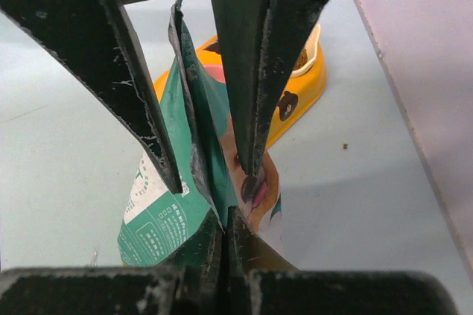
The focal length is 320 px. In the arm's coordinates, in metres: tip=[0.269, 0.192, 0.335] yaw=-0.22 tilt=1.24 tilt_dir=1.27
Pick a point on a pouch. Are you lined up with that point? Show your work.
Pouch: at (162, 220)
Where the gripper would land if lowered straight down: (174, 266)
Error right in the image ≈ -0.027 m
Error up in the image ≈ 0.011 m
Image right, in the arm's axes = (cos(yaw), sin(yaw)) = (cos(-0.22), sin(-0.22)) = (0.976, -0.218)
Image up, in the arm's axes = (-sin(yaw), cos(yaw)) = (0.218, 0.976)
Move = error right * image right + error up * image up = -0.027 * (0.976, -0.218) + 0.011 * (0.218, 0.976) = (-0.024, 0.017) m
Goal = tip + move = (0.269, 0.192) + (-0.024, 0.017) = (0.245, 0.209) m
Length of the move = sqrt((-0.024)^2 + 0.017^2) = 0.029 m
Lined up (within 0.02 m)? 0.029 >= 0.02, so no
